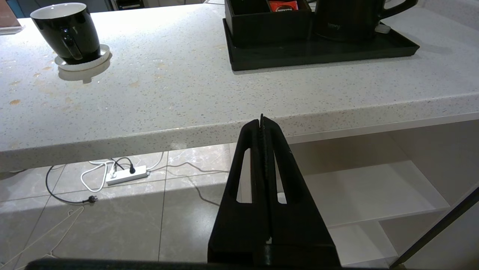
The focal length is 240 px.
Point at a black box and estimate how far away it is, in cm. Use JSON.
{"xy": [260, 26], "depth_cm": 47.5}
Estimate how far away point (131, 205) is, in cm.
126.4
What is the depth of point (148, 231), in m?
1.16
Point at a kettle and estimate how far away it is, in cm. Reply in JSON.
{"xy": [346, 18], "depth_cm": 46.9}
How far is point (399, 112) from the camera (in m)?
0.36
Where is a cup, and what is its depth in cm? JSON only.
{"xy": [62, 20], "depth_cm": 40.8}
